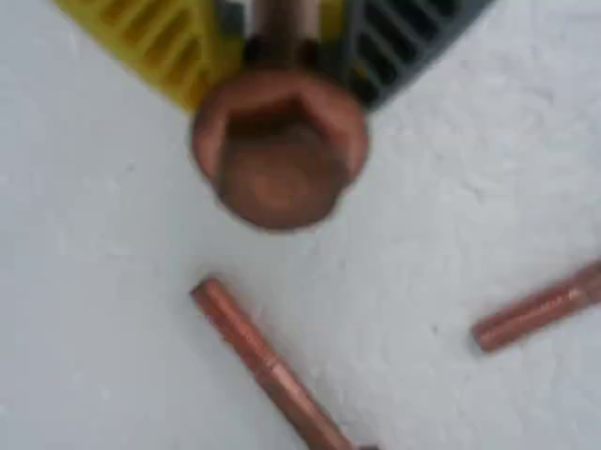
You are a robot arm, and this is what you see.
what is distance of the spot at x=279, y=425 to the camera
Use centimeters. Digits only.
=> 20.0
